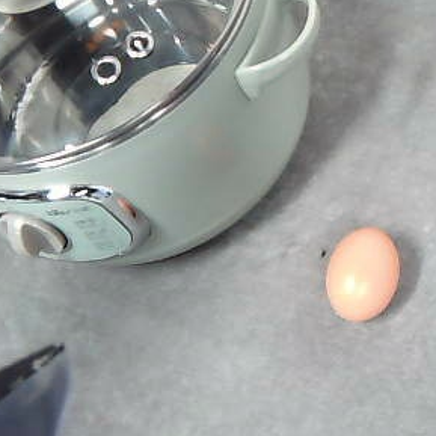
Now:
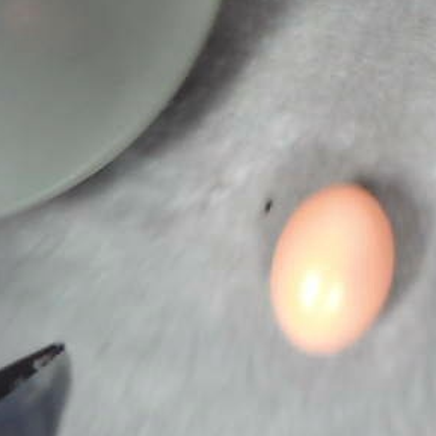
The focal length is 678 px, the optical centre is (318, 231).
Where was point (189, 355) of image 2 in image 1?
[272, 342]
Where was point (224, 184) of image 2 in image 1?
[296, 243]
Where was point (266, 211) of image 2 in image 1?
[322, 256]
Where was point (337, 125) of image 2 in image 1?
[365, 206]
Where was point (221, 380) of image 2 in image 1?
[292, 356]
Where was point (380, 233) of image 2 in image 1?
[390, 249]
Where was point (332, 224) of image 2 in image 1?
[362, 243]
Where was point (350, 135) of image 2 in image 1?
[374, 211]
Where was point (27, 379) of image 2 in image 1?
on the gripper
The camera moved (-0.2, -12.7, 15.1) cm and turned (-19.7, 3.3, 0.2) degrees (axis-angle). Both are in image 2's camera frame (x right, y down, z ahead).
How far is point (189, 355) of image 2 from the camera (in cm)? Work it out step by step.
In image 1: (272, 342)
Lens distortion: small
Without the rotation = (272, 342) rotated by (19.7, -3.3, -0.2) degrees = (232, 107)
Shift in y = 107 − 355 = -248 px
Pixels from centre = 107 − 231 = -124 px
Depth = (focal length × move down − pixels from centre × move ahead) / shift = (678 × (-12.7) − (-124) × 15.1) / (-248) = (-8610.6 − (-1872.4)) / (-248) = -6738.2 / (-248) = 27.2 cm
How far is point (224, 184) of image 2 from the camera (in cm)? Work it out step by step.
In image 1: (296, 243)
Lens distortion: small
Without the rotation = (296, 243) rotated by (19.7, -3.3, -0.2) degrees = (254, 1)
Shift in y = 1 − 184 = -183 px
Pixels from centre = 1 − 231 = -230 px
Depth = (focal length × move down − pixels from centre × move ahead) / shift = (678 × (-12.7) − (-230) × 15.1) / (-183) = (-8610.6 − (-3473)) / (-183) = -5137.6 / (-183) = 28.1 cm
